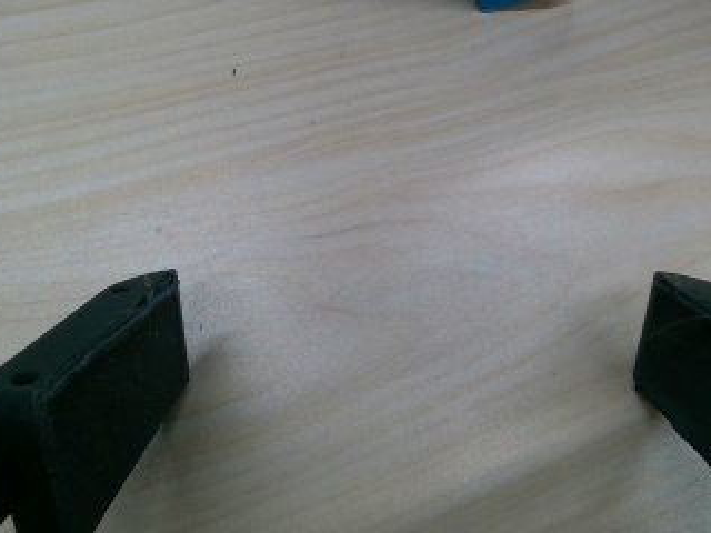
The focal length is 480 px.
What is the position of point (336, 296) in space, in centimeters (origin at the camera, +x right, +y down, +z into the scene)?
(-0.4, 0.7, 10.6)

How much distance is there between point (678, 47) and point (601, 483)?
0.410 feet

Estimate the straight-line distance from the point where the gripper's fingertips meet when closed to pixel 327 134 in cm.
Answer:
4.8

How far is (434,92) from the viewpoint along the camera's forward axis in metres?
0.13

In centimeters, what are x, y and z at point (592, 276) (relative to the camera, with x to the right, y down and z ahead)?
(5.3, 0.2, 10.6)

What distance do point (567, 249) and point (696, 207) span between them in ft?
0.12

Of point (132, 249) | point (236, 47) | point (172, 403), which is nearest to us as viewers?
point (172, 403)

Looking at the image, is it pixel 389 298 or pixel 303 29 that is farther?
pixel 303 29

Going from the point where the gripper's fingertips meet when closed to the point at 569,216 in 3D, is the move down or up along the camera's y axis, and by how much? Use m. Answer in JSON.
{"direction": "up", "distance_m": 0.019}

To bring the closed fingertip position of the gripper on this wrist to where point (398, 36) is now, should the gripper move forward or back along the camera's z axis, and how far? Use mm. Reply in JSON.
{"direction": "forward", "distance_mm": 29}

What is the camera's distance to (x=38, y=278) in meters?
0.11

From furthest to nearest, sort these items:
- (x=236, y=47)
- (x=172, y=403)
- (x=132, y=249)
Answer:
(x=236, y=47) → (x=132, y=249) → (x=172, y=403)

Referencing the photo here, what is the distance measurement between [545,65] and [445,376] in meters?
0.10

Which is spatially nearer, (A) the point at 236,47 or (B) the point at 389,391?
(B) the point at 389,391

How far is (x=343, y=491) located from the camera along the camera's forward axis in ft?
0.29

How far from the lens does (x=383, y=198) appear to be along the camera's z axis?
0.12m

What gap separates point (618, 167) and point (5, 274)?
0.15m

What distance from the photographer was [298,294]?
0.11 m

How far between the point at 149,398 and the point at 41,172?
81 mm

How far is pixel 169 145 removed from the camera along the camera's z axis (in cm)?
12.6

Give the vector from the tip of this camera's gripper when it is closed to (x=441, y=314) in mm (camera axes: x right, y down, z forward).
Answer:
(6, 3, -10)

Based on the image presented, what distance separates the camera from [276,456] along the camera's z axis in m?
0.09

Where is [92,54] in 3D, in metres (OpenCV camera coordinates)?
(-0.077, -0.062, 0.143)

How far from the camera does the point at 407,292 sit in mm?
106

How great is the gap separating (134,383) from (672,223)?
118mm

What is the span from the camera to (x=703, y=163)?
0.389ft
